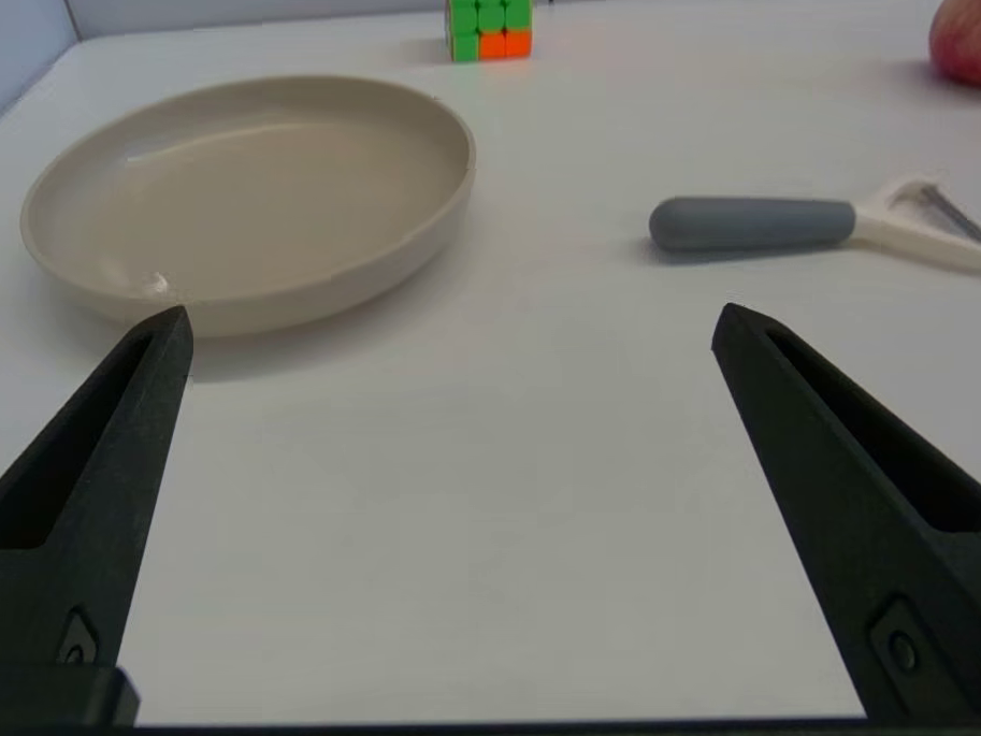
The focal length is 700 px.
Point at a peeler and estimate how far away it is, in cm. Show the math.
Location: (703, 224)
Edges: (660, 205), (979, 225)
Size in the image = √((979 − 660)² + (225 − 205)²) = 320 px
Actual size ≈ 14.3 cm
Depth = focal length × actual size / size in the image = 700 × 14.3 / 320 = 31.3 cm
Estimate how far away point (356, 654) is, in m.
0.187
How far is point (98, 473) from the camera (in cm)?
8.1
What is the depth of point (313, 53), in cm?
52.4
